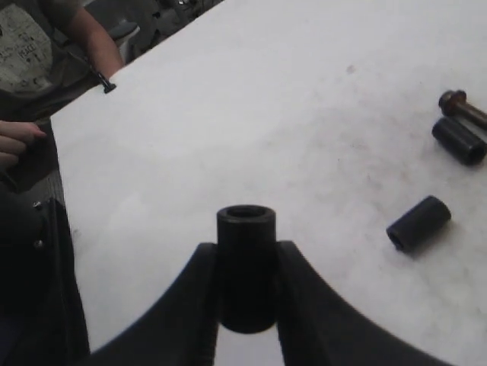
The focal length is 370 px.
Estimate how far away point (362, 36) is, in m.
0.411
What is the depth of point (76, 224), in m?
0.392
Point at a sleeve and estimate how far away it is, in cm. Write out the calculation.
Position in the image: (246, 225)
Endpoints: (247, 204), (247, 333)
Apparent span = 333 − 204 = 129 px
Physical span ≈ 3.9 cm
Depth = focal length × physical span ÷ apparent span = 370 × 3.9 ÷ 129 = 11.2 cm
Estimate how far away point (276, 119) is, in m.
0.373
